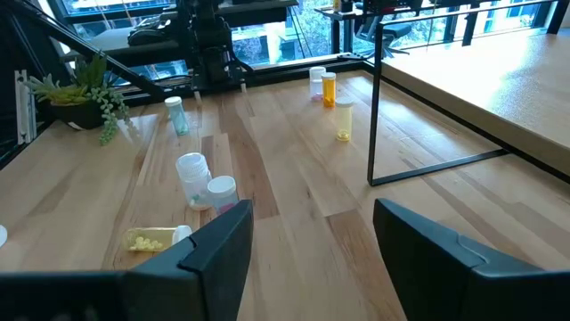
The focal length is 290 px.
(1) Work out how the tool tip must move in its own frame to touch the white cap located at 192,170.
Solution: Left by 115 mm, down by 63 mm, forward by 187 mm.
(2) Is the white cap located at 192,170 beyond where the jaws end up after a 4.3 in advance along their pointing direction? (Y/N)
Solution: Y.
